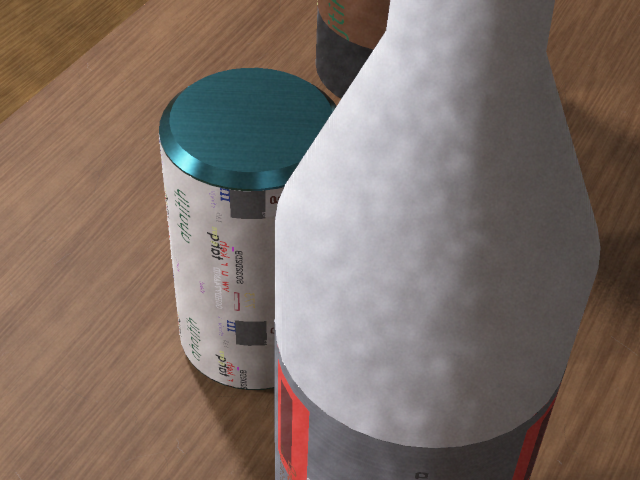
[INFO] closer to viewer the can at pixel (232, 211) vs point (256, 370): The can at pixel (232, 211)
[INFO] which farther point (55, 250) vs point (390, 10): Point (55, 250)
[INFO] distance camera to point (254, 338): 409 mm
[INFO] 3D distance between point (254, 338) and point (11, 471): 108 mm
[INFO] deeper object, point (11, 471) vs point (339, 299): Point (11, 471)
[INFO] point (533, 217) distance from lens: 213 mm
